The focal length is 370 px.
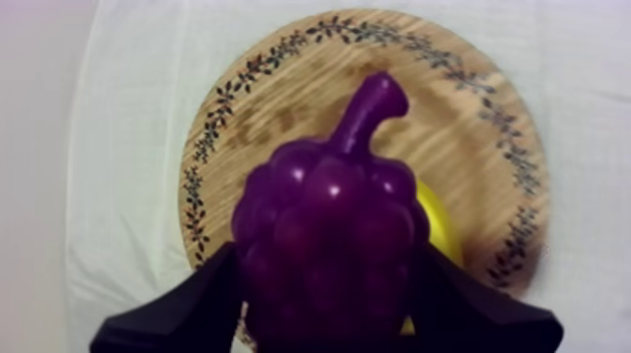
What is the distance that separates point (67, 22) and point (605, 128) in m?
0.64

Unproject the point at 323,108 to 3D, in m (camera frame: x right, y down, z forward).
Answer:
(0.007, -0.060, 0.304)

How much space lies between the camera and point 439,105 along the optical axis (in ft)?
0.87

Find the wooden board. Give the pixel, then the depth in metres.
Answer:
(282, 102), 0.314 metres

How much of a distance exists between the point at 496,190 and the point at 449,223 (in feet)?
0.16

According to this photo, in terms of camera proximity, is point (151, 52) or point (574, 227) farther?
point (151, 52)

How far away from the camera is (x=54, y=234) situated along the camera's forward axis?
431 millimetres

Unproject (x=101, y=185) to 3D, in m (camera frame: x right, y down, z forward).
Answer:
(-0.274, 0.008, 0.409)

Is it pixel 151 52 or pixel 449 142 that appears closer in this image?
pixel 449 142

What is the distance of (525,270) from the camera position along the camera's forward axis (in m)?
0.24

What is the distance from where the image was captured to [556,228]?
0.23 metres

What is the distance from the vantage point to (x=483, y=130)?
0.25 m

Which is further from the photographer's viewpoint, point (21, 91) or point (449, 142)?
point (21, 91)

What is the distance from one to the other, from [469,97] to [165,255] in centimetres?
33.7

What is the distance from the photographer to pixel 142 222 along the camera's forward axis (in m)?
0.38

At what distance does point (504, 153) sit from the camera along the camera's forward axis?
0.806ft

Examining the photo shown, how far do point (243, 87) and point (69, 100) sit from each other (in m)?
0.31

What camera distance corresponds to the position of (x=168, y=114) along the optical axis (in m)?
0.37
